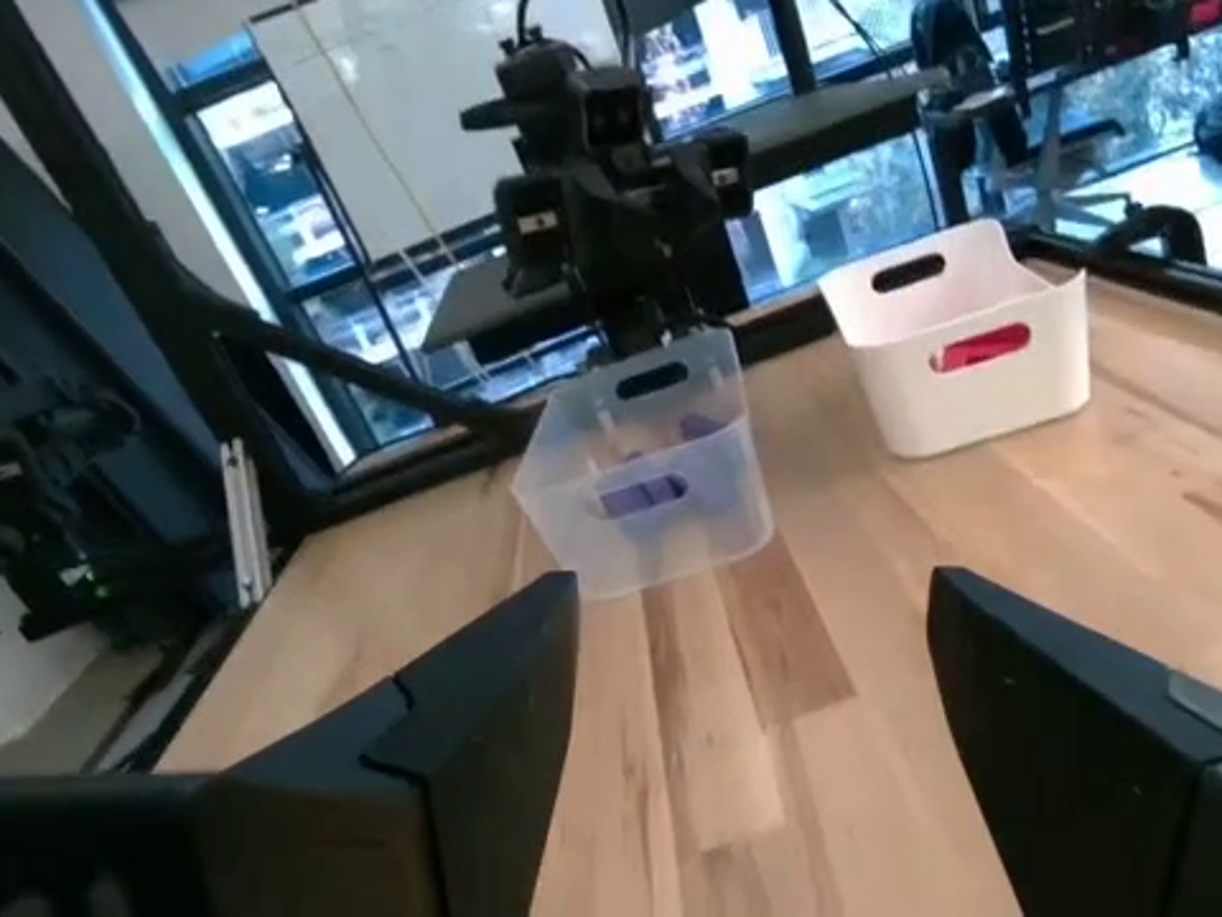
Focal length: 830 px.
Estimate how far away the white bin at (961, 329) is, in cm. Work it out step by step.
True size ≈ 12.8 cm
Edge pixels: (859, 374), (1082, 294)
Size in the image = √((1082 - 859)² + (374 - 294)²) = 237 px
Depth = focal length × true size / size in the image = 830 × 12.8 / 237 = 44.8 cm
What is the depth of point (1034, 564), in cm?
38.5
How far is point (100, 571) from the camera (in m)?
0.78
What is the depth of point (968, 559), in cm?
40.4
